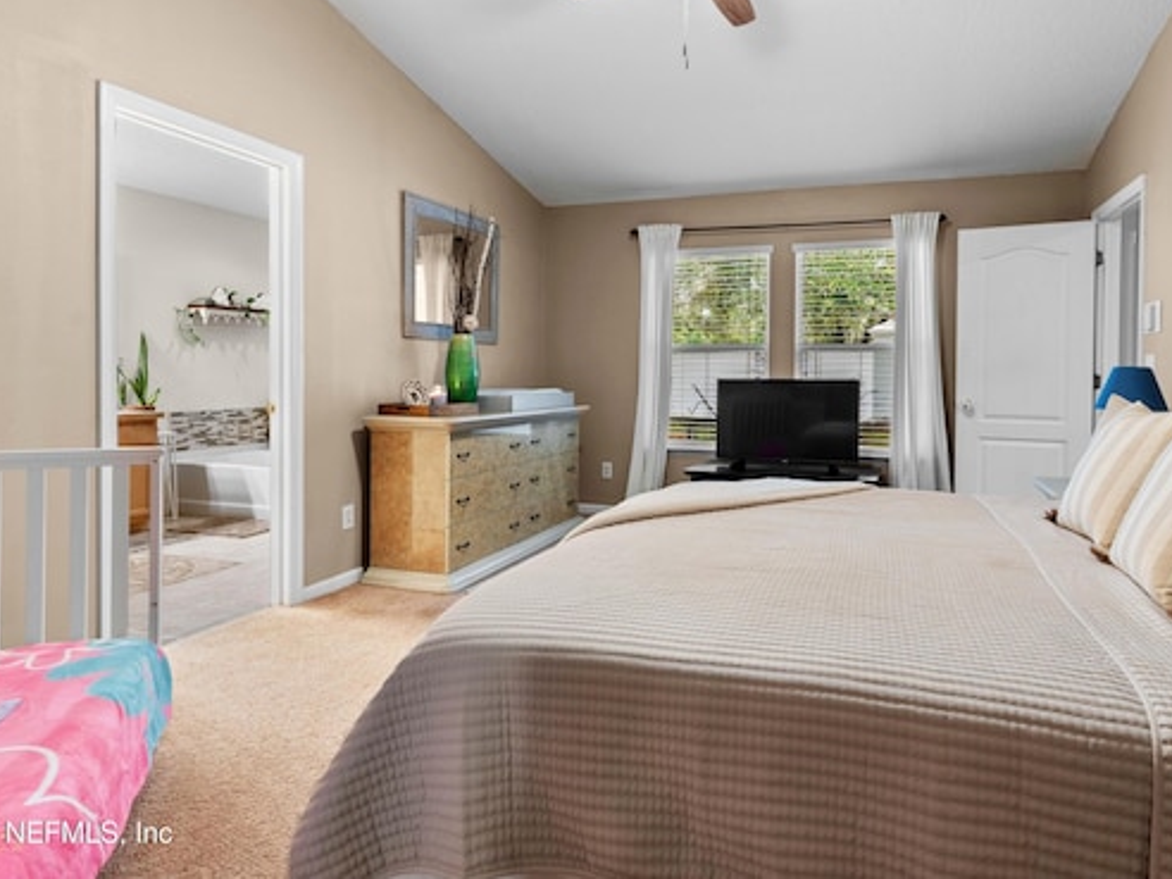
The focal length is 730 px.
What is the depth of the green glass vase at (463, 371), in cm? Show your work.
Opposite edges: (461, 331), (461, 403)
Actual size ≈ 39.1 cm
Size in the image = 403 - 331 = 72 px
Distance = focal length * actual size / size in the image = 730 * 39.1 / 72 = 396.4 cm
